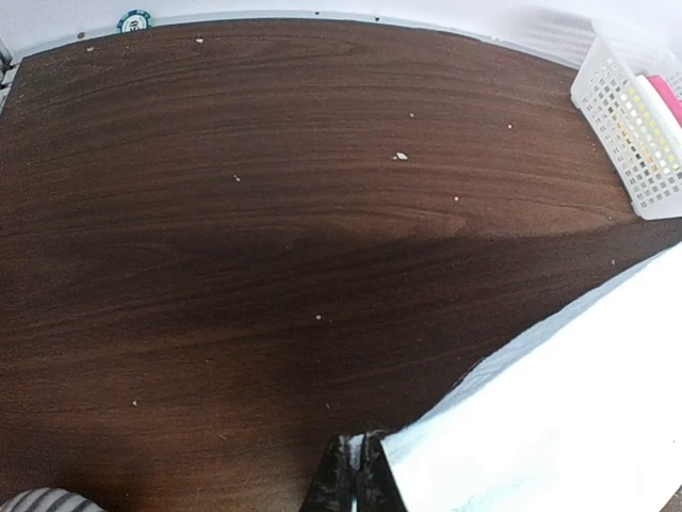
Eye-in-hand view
Checking: how far is point [580, 269] from my camera right now? Report lengths in meters. Digits only. Answer: 0.290
Tell me the distance between the camera and point [91, 434]. Report lengths in meters. Digits only. Answer: 0.168
whether point [236, 452] is farther from the viewer than point [260, 224]
Return a boolean. Answer: False
